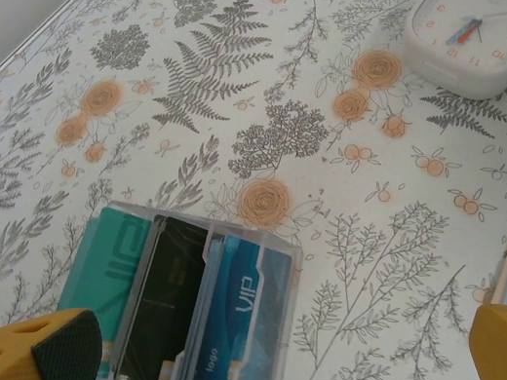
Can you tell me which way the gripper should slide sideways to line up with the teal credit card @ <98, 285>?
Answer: left
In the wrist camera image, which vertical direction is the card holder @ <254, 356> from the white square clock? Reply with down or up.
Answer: down
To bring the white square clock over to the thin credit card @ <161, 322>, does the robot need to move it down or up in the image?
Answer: down
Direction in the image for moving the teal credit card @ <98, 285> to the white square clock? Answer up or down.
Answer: up
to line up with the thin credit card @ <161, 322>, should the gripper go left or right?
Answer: left
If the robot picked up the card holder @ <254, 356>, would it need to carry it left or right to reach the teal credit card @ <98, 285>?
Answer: left
